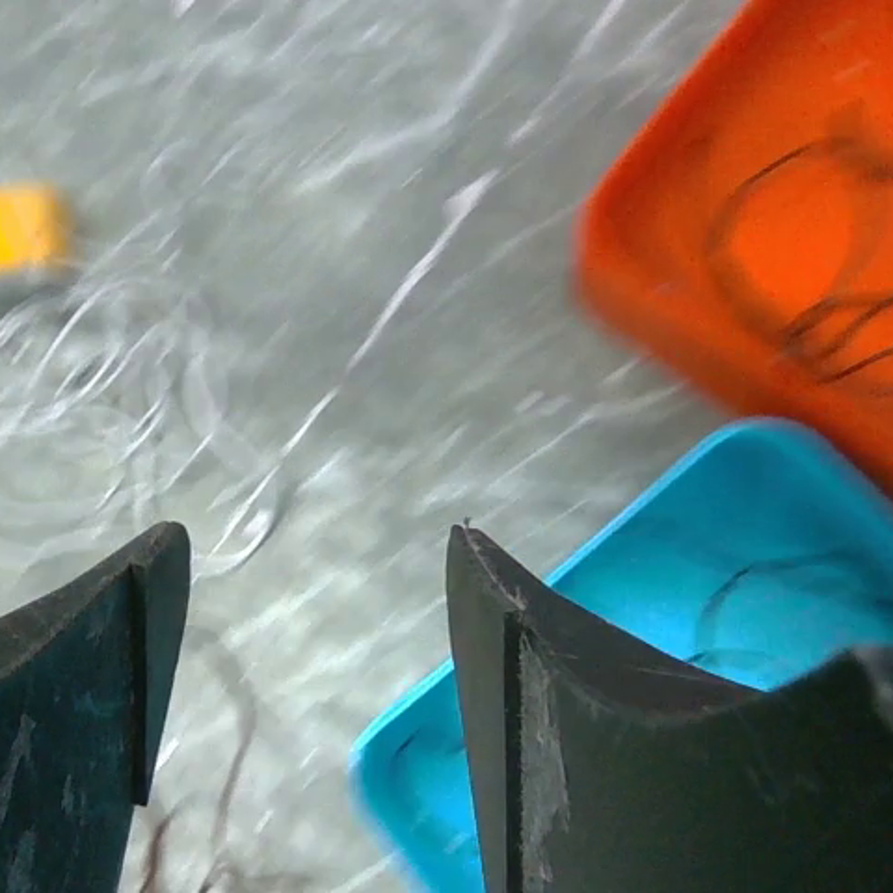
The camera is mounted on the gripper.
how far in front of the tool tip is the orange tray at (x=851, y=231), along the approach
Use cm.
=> about 17.5 cm
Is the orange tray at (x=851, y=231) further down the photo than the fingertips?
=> no
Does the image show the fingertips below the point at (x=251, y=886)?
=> no
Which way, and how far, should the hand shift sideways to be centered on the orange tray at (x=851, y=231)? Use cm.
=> right: 19.5 cm
